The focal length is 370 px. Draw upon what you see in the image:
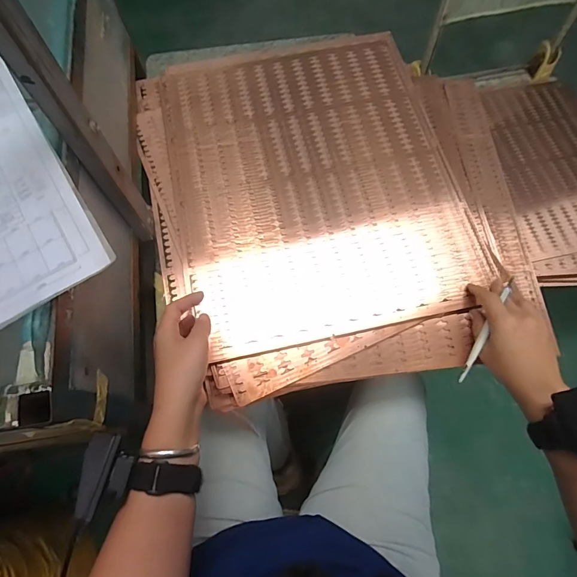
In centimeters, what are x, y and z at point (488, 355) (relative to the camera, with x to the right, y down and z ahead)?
(23.1, 7.8, 42.8)

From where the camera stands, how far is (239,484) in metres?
0.508

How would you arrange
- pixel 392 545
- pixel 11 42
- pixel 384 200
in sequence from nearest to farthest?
pixel 11 42 < pixel 392 545 < pixel 384 200

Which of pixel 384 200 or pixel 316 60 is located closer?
pixel 384 200

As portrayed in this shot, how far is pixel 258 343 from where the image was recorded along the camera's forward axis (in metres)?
0.474

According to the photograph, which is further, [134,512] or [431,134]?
[431,134]

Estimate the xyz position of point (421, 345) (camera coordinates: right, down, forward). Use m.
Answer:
(0.174, 0.074, 0.483)

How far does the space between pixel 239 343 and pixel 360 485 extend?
24.9 cm

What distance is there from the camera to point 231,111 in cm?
59.7

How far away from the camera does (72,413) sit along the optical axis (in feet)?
0.993

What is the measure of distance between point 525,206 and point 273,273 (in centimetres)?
69.4

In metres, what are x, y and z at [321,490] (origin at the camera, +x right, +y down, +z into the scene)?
(0.048, 0.293, 0.537)

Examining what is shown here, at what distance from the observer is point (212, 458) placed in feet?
1.641

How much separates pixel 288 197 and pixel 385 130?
19.4 centimetres

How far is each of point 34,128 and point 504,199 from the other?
61.1 centimetres

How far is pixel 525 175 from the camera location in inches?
35.25

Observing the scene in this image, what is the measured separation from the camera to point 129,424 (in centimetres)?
41.2

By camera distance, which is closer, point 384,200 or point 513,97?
point 384,200

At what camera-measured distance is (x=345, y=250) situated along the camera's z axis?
51.4cm

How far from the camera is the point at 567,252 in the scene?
0.827 metres

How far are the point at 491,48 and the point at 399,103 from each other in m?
1.015

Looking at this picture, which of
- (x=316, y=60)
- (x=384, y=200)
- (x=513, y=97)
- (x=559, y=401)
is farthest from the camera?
(x=513, y=97)

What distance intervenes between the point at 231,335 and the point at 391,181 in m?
0.326
